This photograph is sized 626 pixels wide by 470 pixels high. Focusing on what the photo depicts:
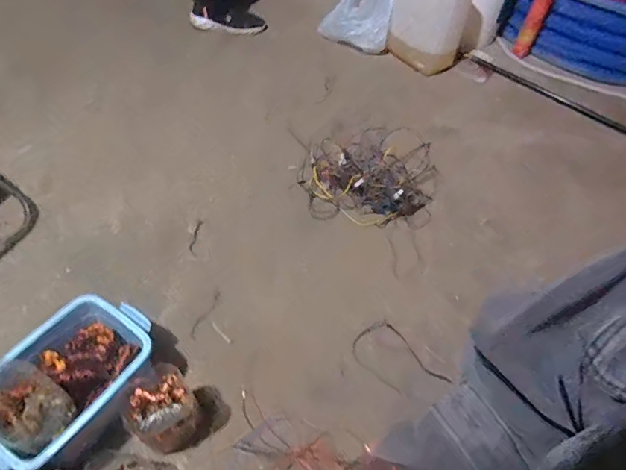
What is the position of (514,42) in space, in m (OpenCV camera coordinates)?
(0.783, -0.748, 1.615)

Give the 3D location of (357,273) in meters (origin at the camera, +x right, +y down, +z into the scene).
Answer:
(0.108, 0.093, 1.012)

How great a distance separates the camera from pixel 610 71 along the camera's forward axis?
1.594 m

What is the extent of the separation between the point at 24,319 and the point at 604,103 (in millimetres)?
2060

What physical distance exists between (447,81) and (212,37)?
927 millimetres

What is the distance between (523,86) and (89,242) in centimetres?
155.3

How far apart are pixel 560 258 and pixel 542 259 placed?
4.1cm

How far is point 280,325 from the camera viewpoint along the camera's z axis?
94.0 centimetres

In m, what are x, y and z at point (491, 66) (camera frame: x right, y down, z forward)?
(0.671, -0.632, 1.565)

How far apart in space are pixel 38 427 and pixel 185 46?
1421 millimetres

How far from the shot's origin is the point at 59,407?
676 mm

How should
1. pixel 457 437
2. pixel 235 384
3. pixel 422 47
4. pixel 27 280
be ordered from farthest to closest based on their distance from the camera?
pixel 422 47 → pixel 27 280 → pixel 235 384 → pixel 457 437

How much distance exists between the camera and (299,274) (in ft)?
3.204

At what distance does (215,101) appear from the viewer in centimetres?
154.3

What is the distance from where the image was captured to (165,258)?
103.7 centimetres

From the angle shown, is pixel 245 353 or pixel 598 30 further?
pixel 598 30

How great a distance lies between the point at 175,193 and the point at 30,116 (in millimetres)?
534

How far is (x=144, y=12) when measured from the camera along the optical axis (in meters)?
1.603

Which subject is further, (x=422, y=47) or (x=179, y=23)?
(x=179, y=23)

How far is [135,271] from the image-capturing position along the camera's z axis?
1.007 m

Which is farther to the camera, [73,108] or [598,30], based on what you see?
[598,30]

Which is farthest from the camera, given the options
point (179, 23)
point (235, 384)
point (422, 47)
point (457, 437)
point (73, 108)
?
point (179, 23)

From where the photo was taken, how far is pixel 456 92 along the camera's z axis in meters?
1.503
